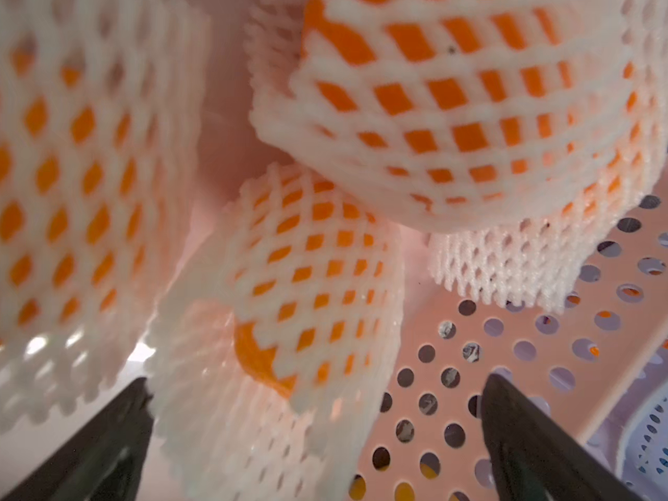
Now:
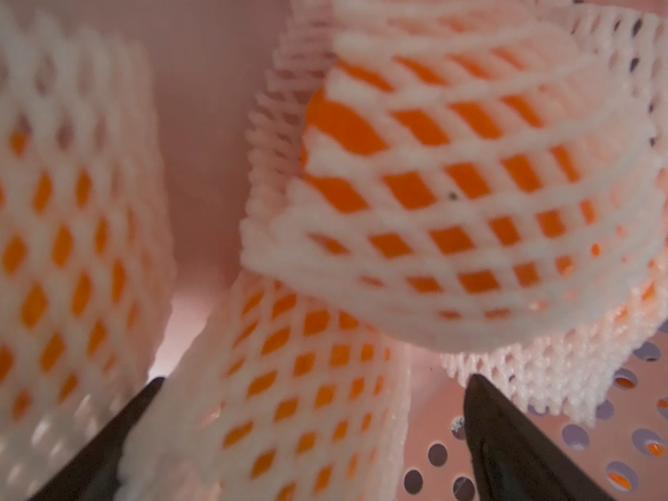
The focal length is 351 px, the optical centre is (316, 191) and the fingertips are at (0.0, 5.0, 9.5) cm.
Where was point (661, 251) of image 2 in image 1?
[626, 144]
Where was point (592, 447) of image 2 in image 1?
[563, 332]
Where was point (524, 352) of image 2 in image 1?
[505, 250]
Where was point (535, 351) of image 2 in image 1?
[514, 247]
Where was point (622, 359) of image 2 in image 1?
[589, 250]
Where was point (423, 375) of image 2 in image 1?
[414, 288]
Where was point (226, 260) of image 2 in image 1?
[227, 181]
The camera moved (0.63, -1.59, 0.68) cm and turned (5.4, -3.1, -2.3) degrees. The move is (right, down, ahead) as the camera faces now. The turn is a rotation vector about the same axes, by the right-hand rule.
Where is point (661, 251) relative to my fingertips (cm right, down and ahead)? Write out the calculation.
Same point in image 1: (626, 144)
Lens distortion: small, but non-square pixels can throw off triangulation
Depth by eye ~ 10.4 cm
Right of the camera = (x - centre x) * depth / focal length = (661 - 316) * 10.4 / 351 = 10.2 cm
Down from the camera = (y - centre y) * depth / focal length = (251 - 191) * 10.4 / 351 = 1.8 cm
Offset = (right, down, depth) - fingertips = (10.2, 1.8, 10.4) - (0.0, 5.0, 9.5) = (10.2, -3.2, 0.9) cm
Would closing now pinch that exact spot? no
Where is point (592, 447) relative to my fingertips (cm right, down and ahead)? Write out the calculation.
Same point in image 1: (563, 332)
Lens distortion: small, but non-square pixels can throw off triangulation
Depth by eye ~ 12.7 cm
Right of the camera ~ 10.0 cm
Down from the camera ~ 8.7 cm
Offset = (right, down, depth) - fingertips = (10.0, 8.7, 12.7) - (0.0, 5.0, 9.5) = (10.0, 3.7, 3.2) cm
Would closing now pinch that exact spot? no
